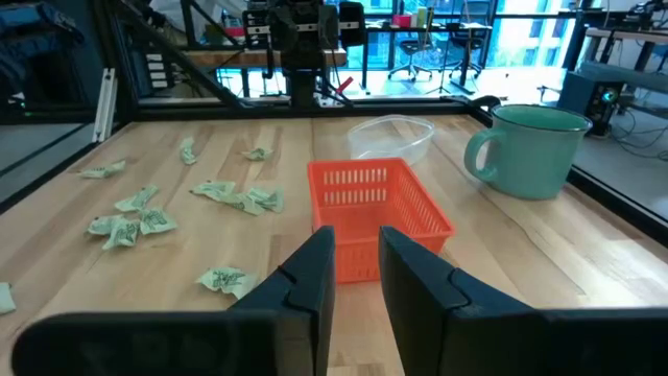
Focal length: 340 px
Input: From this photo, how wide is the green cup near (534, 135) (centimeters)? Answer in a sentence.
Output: The physical width of the green cup near (534, 135) comes out to 10.4 cm.
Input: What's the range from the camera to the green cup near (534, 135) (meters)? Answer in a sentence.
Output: Looking through the camera, the green cup near (534, 135) is about 0.385 m away.
